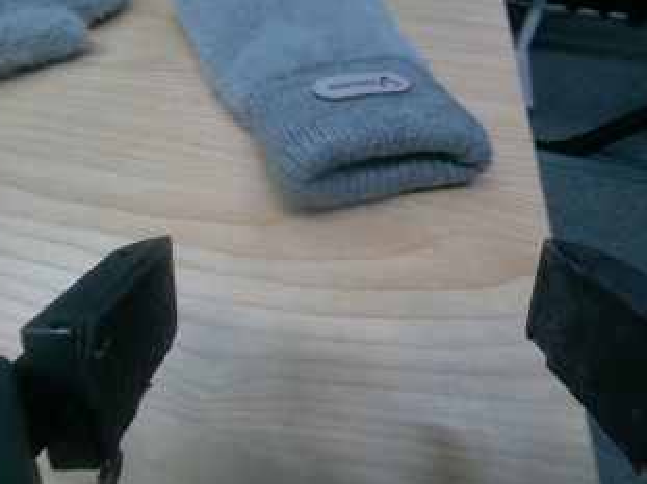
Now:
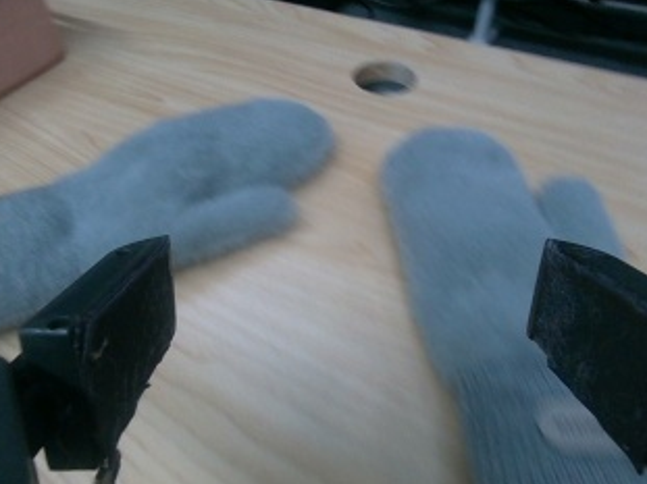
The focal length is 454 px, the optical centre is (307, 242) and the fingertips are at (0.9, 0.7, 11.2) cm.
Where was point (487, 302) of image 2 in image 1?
[269, 40]
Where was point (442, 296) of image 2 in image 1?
[228, 50]
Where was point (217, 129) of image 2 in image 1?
out of view
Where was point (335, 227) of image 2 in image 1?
[134, 50]
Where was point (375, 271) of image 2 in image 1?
[176, 72]
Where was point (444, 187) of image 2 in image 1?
out of view
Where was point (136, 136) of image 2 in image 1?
out of view
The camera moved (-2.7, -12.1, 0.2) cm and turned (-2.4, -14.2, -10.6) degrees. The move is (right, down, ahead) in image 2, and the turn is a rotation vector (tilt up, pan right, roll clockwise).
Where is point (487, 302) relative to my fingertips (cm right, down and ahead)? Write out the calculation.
Same point in image 1: (269, 40)
Lens distortion: small
Corrected for the turn = (269, 40) rotated by (2.4, 14.2, 10.6) degrees = (424, 19)
Parallax in y = 19 - 302 = -283 px
Pixels from centre = 19 - 242 = -223 px
Depth = (focal length · move down - pixels from centre · move ahead) / parallax = (454 · (-12.1) - (-223) · 0.2) / (-283) = (-5493.4 - (-44.6)) / (-283) = -5448.8 / (-283) = 19.3 cm
Right of the camera = (x - centre x) · depth / focal length = (487 - 307) · 19.3 / 454 = 7.7 cm
Down from the camera = (y - centre y) · depth / focal length = (302 - 242) · 19.3 / 454 = 2.6 cm
From the fingertips = (right, down, depth) - fingertips = (7.7, 2.6, 19.3) - (0.9, 0.7, 11.2) = (6.8, 1.9, 8.1) cm
Between the fingers? no
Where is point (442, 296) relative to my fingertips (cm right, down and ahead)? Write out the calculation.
Same point in image 1: (228, 50)
Lens distortion: small
Corrected for the turn = (228, 50) rotated by (2.4, 14.2, 10.6) degrees = (379, 27)
Parallax in y = 27 - 296 = -269 px
Pixels from centre = 27 - 242 = -215 px
Depth = (focal length · move down - pixels from centre · move ahead) / parallax = (454 · (-12.1) - (-215) · 0.2) / (-269) = (-5493.4 - (-43)) / (-269) = -5450.4 / (-269) = 20.3 cm
Right of the camera = (x - centre x) · depth / focal length = (442 - 307) · 20.3 / 454 = 6.0 cm
Down from the camera = (y - centre y) · depth / focal length = (296 - 242) · 20.3 / 454 = 2.4 cm
From the fingertips = (right, down, depth) - fingertips = (6.0, 2.4, 20.3) - (0.9, 0.7, 11.2) = (5.1, 1.7, 9.1) cm
Between the fingers? no
